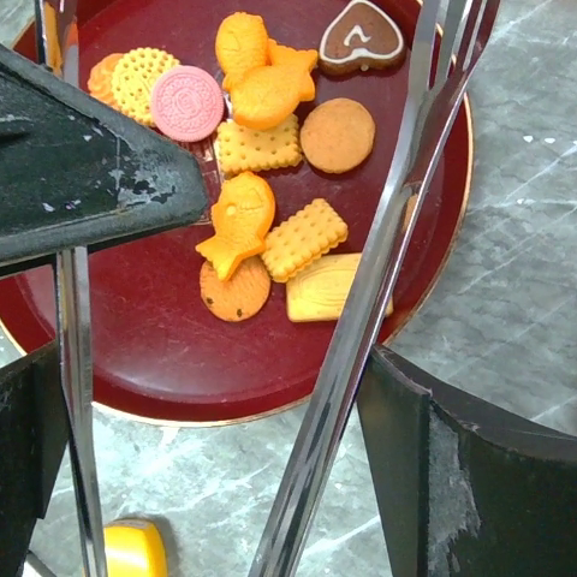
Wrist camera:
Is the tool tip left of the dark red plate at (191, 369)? No.
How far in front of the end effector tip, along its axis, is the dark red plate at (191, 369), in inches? 3.0 in.
